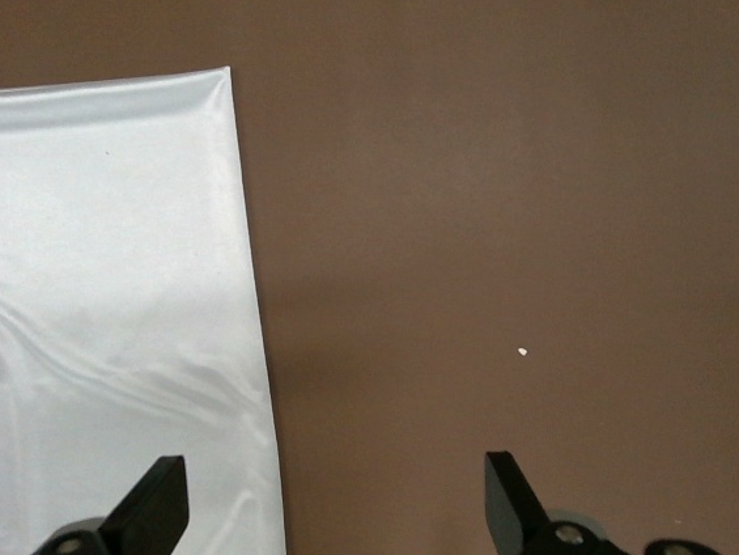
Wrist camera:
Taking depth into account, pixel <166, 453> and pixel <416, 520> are 31.3 cm apart.
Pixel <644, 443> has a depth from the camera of 61.0 cm.
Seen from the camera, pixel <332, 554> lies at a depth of 62.1 cm.
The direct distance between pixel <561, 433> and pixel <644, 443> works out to 10.3 cm.
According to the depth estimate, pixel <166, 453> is 60.2 cm from the camera.
